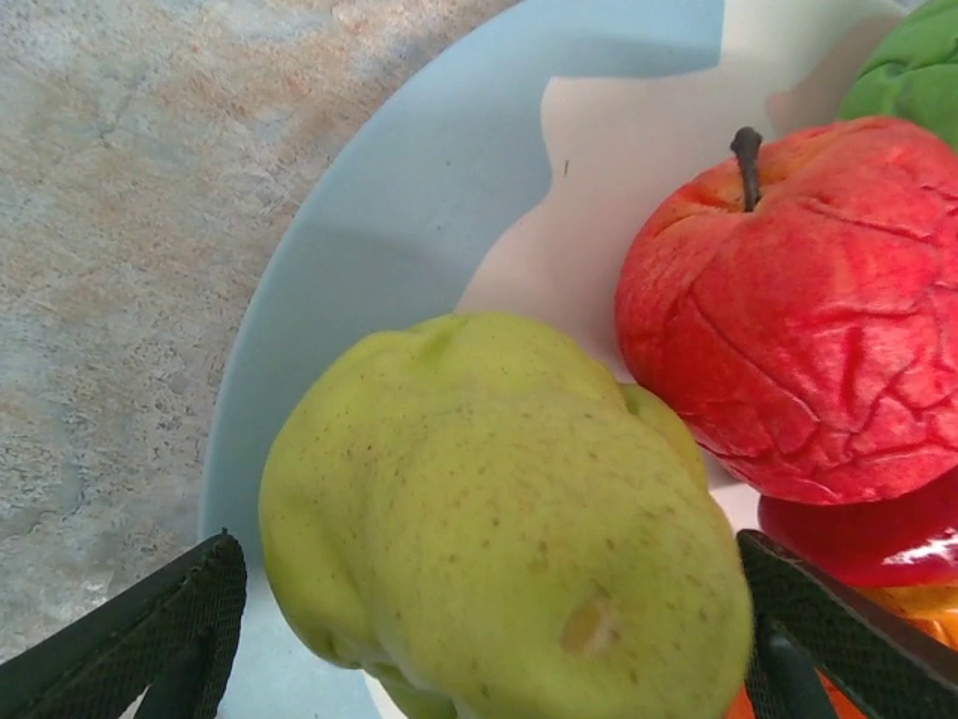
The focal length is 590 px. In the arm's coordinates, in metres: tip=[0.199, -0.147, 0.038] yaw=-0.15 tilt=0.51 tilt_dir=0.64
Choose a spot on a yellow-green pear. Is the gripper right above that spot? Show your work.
Yellow-green pear: pixel (494, 525)
Going straight down, the gripper lands at: (485, 564)
Error right in the picture ≈ -0.010 m
Error up in the picture ≈ 0.020 m
Picture right, in the arm's axes = (cos(yaw), sin(yaw)) = (cos(-0.15), sin(-0.15)) = (0.989, -0.149)
Picture up, in the arm's axes = (-sin(yaw), cos(yaw)) = (0.149, 0.989)
Move = error right * picture right + error up * picture up = -0.010 * (0.989, -0.149) + 0.020 * (0.149, 0.989) = (-0.007, 0.021) m
Target = tip + move = (0.199, -0.147) + (-0.007, 0.021) = (0.192, -0.126) m
Length of the move = sqrt((-0.007)^2 + 0.021^2) = 0.022 m
Lined up (within 0.02 m)? 0.022 >= 0.02, so no
